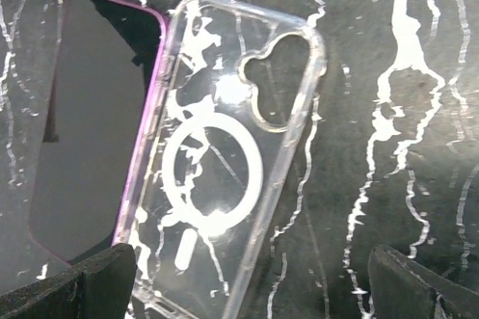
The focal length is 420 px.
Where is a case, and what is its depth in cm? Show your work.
Position in the image: (215, 164)
Edge pixels: (155, 308), (261, 7)
Size in the image = √((261 - 155)² + (308 - 7)²) = 319 px
Real size ≈ 15.9 cm
Depth = focal length × real size / size in the image = 420 × 15.9 / 319 = 20.9 cm
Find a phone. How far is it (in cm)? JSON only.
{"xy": [104, 90], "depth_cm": 22.0}
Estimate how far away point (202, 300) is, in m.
0.21
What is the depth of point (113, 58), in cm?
21.4
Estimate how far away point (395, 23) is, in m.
0.16
